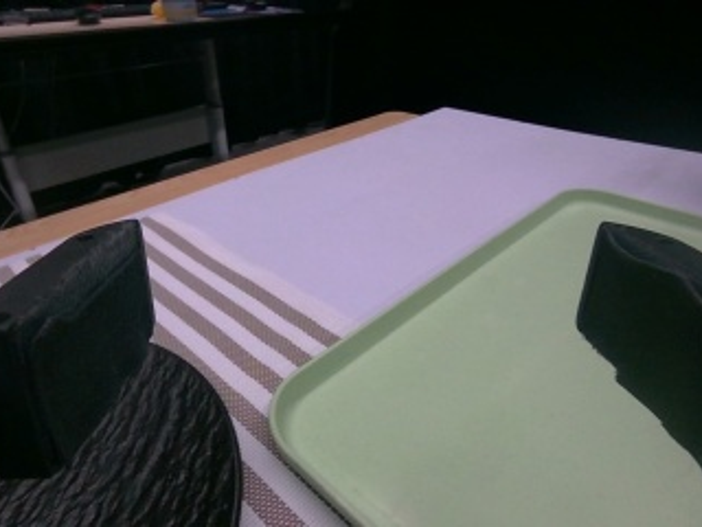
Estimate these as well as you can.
Along the viewing direction, how far away is the plate located at (x=139, y=462) (cm)? Use a full sentence.
Along the camera's viewing axis, the plate located at (x=139, y=462) is 19 cm out.

Along the viewing direction, how far away is the tray located at (x=479, y=418) (cm)? Use a full sentence.
Along the camera's viewing axis, the tray located at (x=479, y=418) is 22 cm out.

Along the viewing direction, how far away is the spot at pixel (x=696, y=394) (cm)? Use a full sentence.
Along the camera's viewing axis, the spot at pixel (x=696, y=394) is 7 cm out.

Along the viewing direction, how far away is the spot at pixel (x=413, y=339) (cm)? Use a full sentence.
Along the camera's viewing axis, the spot at pixel (x=413, y=339) is 27 cm out.

Along the viewing direction, how far away is the spot at pixel (x=632, y=93) (cm)? Use a full sentence.
Along the camera's viewing axis, the spot at pixel (x=632, y=93) is 71 cm out.

Along the viewing direction, how far away is the spot at pixel (x=621, y=104) (cm)? Use a full sentence.
Along the camera's viewing axis, the spot at pixel (x=621, y=104) is 73 cm out.

